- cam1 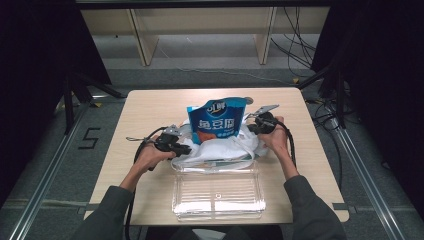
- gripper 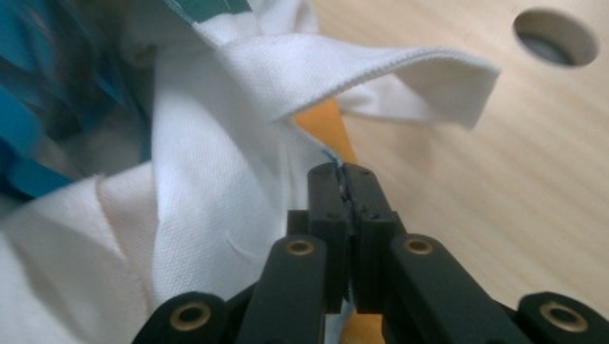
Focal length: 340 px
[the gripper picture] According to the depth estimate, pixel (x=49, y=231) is 10.7 cm from the camera.
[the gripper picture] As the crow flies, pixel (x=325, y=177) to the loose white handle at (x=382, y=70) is 3.7 cm.
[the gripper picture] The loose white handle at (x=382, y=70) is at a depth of 9.4 cm.
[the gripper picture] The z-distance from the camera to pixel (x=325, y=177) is 11.0 cm.
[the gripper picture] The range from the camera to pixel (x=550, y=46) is 21.0 cm.
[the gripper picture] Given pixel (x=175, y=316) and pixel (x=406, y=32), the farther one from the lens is pixel (x=406, y=32).
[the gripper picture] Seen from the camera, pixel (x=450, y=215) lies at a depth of 15.1 cm.
